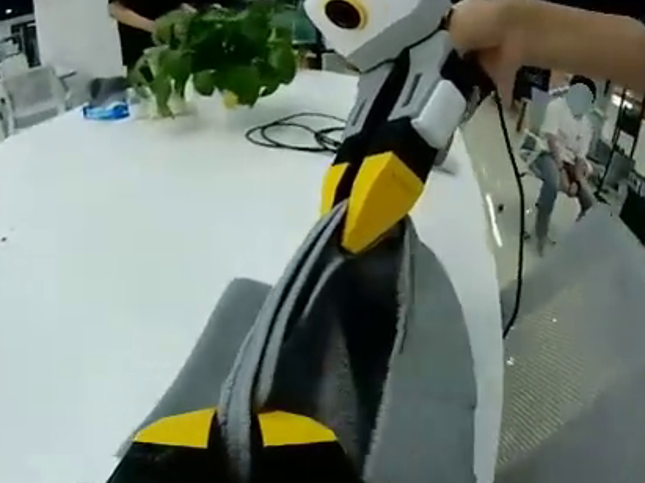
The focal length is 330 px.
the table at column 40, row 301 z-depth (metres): 0.232
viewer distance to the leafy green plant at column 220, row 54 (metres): 0.556
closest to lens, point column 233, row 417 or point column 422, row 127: point column 233, row 417
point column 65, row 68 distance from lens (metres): 2.172
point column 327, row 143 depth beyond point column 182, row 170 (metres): 0.152
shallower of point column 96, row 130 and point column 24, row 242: point column 24, row 242
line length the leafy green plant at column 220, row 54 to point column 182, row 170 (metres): 0.267
